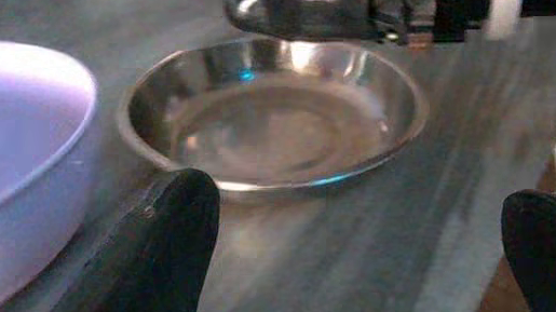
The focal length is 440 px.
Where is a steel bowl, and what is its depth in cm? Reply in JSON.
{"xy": [272, 114], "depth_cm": 26.1}
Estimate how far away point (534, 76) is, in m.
0.330
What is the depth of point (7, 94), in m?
0.188
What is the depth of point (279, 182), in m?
0.174
